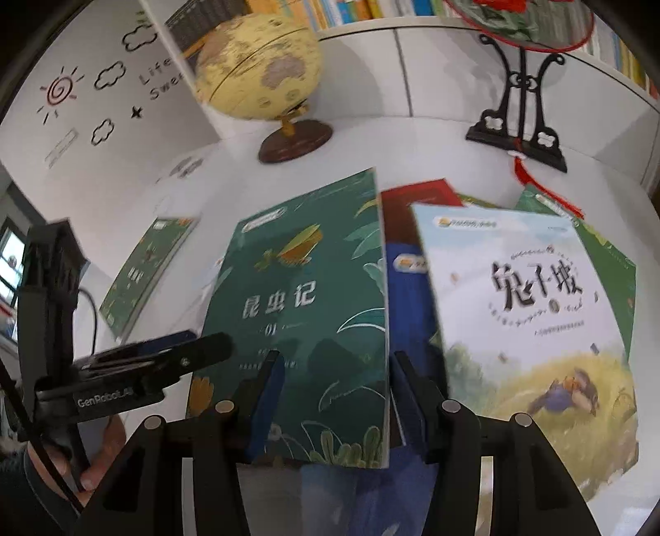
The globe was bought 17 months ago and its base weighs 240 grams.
Given the spot @ 524,330 and the red book @ 401,214, return the one farther from the camera. Use a full sentence. -> Of the spot @ 524,330 and the red book @ 401,214, the one sitting further away is the red book.
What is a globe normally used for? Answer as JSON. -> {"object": "globe", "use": "showing the geography of the Earth"}
How much distance separates the camera from the green insect book @ 305,313? Use a full sentence. -> The distance from the camera to the green insect book @ 305,313 is 15 centimeters.
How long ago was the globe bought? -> 17 months ago
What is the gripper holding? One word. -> Nothing
I'm trying to figure out if point 456,108 or point 453,329 is closer to the camera. Which? Use a full sentence. -> Of point 456,108 and point 453,329, the lower depth value goes to point 453,329.
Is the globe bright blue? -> No, the globe is yellowish.
